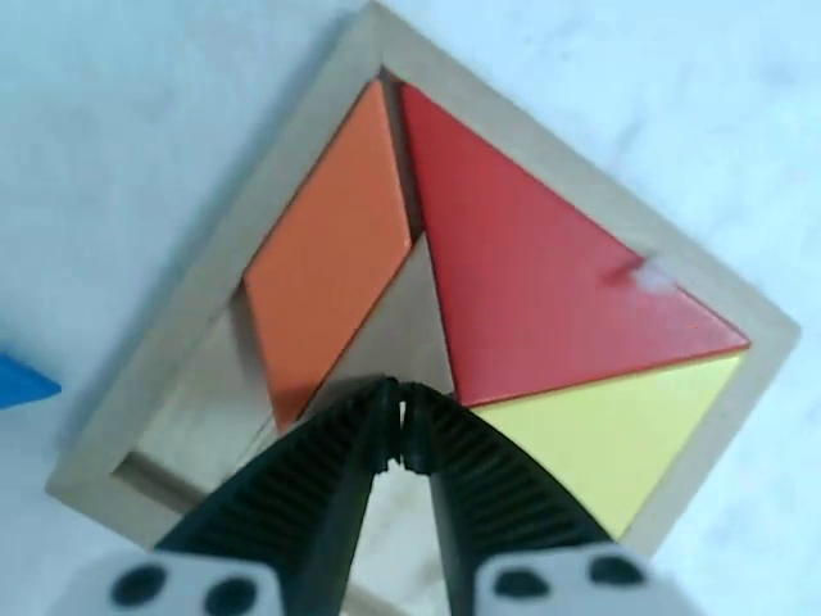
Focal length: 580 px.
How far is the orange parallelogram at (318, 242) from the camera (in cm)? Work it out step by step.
Real span ≈ 2.4 cm
Endpoints: (280, 217), (386, 286)
Span in pixels = √((386 − 280)² + (286 − 217)²) = 126 px
Distance = focal length × real span ÷ span in pixels = 580 × 2.4 ÷ 126 = 11.0 cm
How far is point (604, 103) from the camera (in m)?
0.122
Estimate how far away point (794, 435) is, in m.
0.140
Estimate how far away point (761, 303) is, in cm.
12.7
